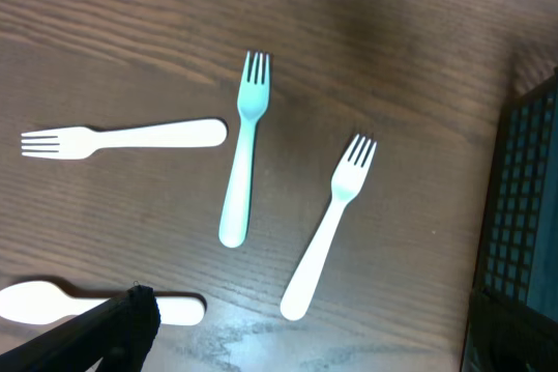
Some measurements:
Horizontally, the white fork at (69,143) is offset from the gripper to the left.
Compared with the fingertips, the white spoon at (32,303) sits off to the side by 22.2cm to the left.
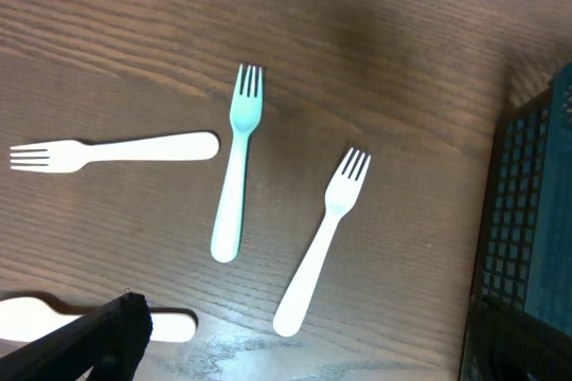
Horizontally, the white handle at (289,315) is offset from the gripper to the left.
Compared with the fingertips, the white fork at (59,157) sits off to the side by 20.0cm to the left.
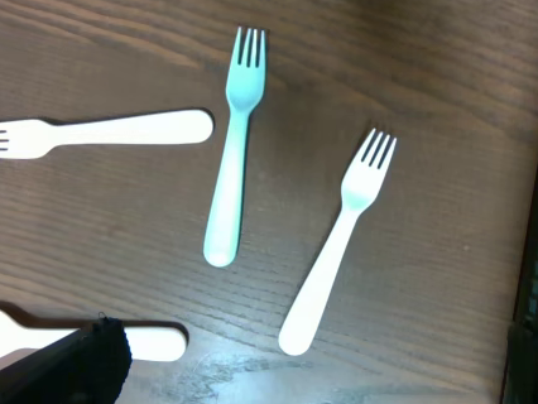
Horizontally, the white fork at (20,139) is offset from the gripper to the left.
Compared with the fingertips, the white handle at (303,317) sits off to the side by 0.7cm to the left.
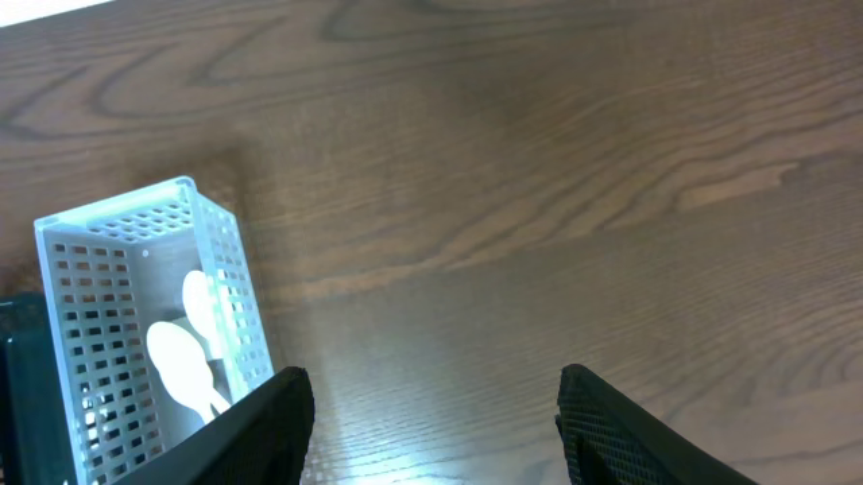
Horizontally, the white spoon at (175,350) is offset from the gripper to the left.
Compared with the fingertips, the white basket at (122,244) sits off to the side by 27.8cm to the left.
